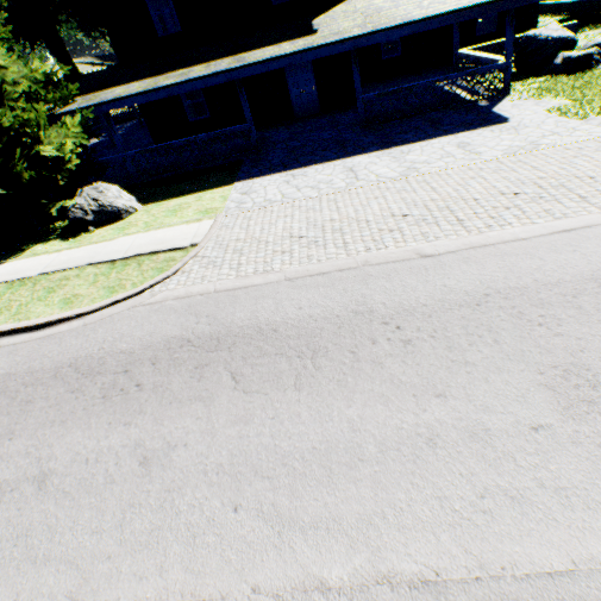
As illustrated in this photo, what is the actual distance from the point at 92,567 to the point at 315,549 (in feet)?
6.91

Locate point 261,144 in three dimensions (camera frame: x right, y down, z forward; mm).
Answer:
(-1592, -6325, 14930)

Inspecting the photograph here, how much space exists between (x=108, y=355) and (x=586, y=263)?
287 inches

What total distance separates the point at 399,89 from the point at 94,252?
11.0 metres

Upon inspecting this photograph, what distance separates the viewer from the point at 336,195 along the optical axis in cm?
922

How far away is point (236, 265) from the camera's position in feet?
24.6

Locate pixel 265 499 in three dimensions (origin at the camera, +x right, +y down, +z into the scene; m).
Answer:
(-0.34, 1.90, 3.83)

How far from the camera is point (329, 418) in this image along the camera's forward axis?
4364 millimetres

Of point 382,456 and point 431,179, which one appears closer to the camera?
point 382,456

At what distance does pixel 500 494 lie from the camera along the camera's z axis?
3.42 m

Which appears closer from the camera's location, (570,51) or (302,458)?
(302,458)

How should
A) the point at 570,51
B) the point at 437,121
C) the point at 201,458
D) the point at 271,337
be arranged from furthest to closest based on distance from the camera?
the point at 570,51, the point at 437,121, the point at 271,337, the point at 201,458

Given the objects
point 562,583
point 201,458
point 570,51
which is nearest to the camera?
point 562,583

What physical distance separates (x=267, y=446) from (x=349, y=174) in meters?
7.98

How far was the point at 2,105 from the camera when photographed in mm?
10556

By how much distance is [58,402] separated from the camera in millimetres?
5549

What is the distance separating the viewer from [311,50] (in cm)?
1153

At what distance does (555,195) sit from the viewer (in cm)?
692

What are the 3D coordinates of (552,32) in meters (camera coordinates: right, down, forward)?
(9.59, -10.21, 13.85)

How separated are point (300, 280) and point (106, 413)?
3501 mm

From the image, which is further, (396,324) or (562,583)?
(396,324)

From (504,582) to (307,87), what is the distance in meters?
18.0

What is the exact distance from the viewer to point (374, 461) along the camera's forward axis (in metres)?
3.88
